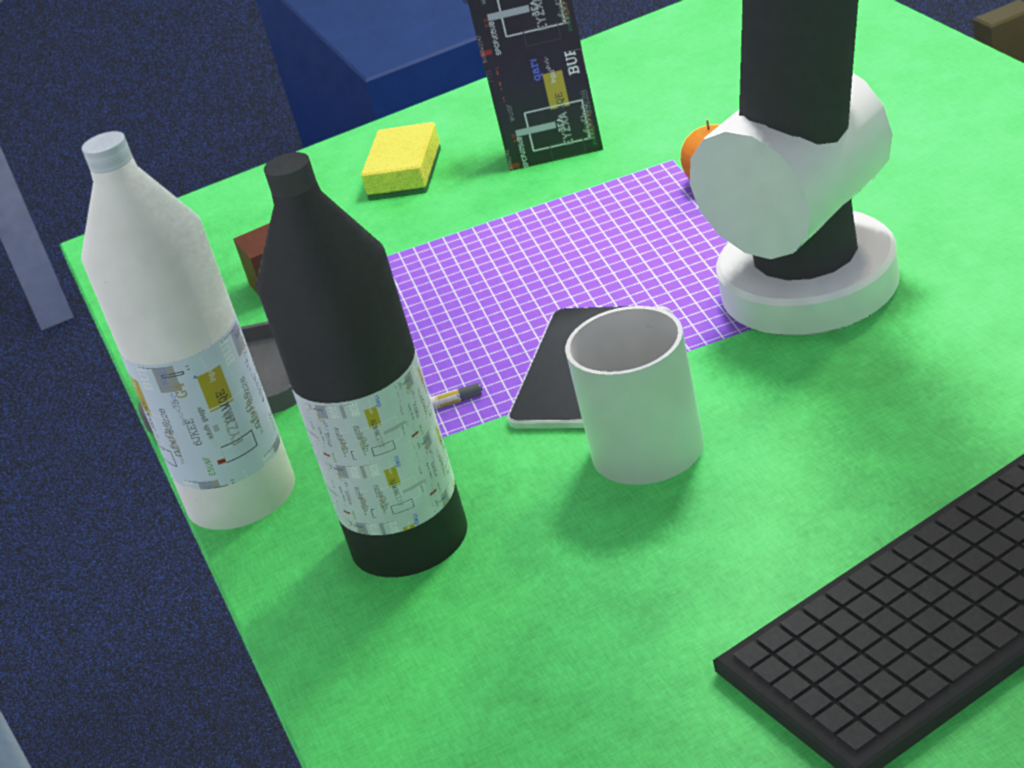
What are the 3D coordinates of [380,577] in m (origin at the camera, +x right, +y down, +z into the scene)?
(-0.094, 0.138, 1.244)

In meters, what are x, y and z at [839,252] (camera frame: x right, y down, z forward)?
(0.256, -0.103, 1.368)

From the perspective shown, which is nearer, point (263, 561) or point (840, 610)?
point (840, 610)

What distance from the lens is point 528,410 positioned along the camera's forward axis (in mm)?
1357

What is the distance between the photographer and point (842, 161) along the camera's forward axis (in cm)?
131.6

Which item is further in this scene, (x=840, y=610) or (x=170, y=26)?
(x=170, y=26)

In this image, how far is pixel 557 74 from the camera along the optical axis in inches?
65.19

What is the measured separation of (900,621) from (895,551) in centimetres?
6.6

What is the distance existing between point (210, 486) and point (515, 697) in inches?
12.69

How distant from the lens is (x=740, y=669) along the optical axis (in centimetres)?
107.3

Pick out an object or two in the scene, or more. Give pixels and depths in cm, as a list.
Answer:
- sponge [401, 161]: 171.0 cm
- bottle [356, 378]: 114.4 cm

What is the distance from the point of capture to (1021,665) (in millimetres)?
1040

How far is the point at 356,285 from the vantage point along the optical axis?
111.5cm

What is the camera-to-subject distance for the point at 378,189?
1714 mm

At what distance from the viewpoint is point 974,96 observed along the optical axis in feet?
5.342

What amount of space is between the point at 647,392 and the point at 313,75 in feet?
6.555

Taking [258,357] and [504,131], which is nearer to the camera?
[258,357]

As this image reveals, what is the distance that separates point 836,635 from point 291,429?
1.727 ft
